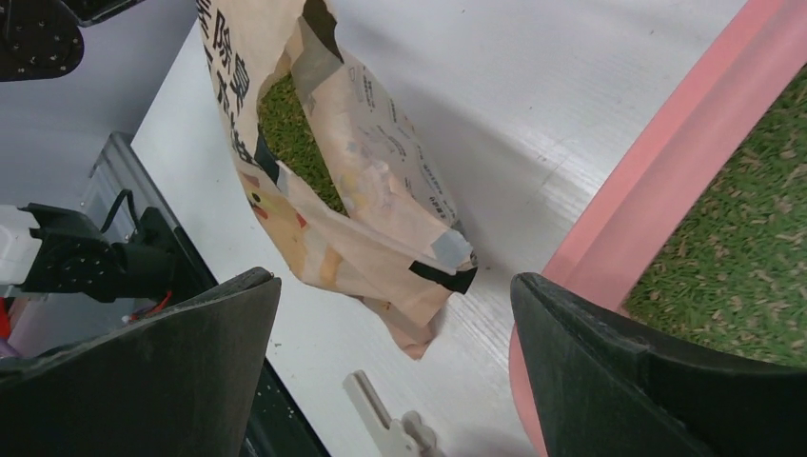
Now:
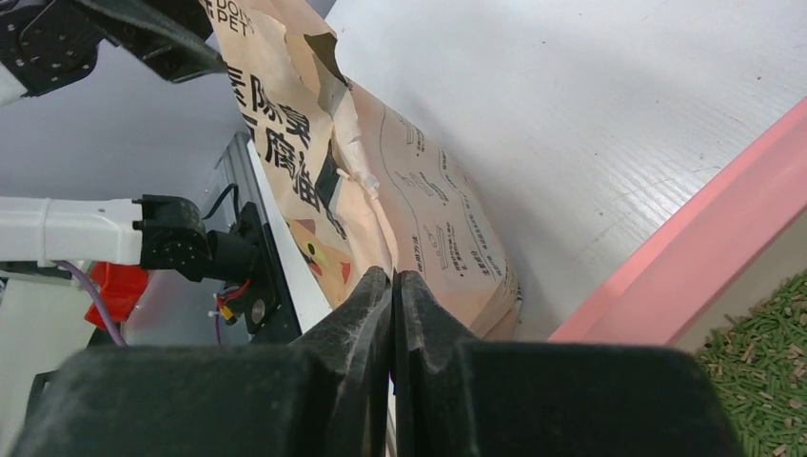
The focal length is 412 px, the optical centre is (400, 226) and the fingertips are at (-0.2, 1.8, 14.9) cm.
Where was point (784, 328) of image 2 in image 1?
[703, 224]
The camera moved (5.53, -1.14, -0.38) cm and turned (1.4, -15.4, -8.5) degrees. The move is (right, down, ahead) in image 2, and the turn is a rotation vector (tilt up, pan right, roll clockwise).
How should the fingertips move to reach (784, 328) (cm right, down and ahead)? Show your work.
Match in image 1: (703, 224)
Lens distortion: small
Corrected for the turn = (703, 224) rotated by (-1.4, 15.4, 8.5) degrees = (917, 303)
Parallax in x = 917 - 784 = 133 px
Pixels from centre = 917 - 400 = 517 px
Depth = (focal length · move right - pixels from centre · move ahead) / parallax = (412 · 5.53 - 517 · (-0.38)) / 133 = (2278.36 - (-196.46)) / 133 = 2474.82 / 133 = 18.6 cm
Right of the camera ≈ 17.6 cm
Down from the camera ≈ 4.7 cm
From the fingertips = (right, down, depth) - fingertips = (17.6, 4.7, 18.6) - (-0.2, 1.8, 14.9) = (17.8, 2.9, 3.7) cm
Would closing now pinch that exact spot? no
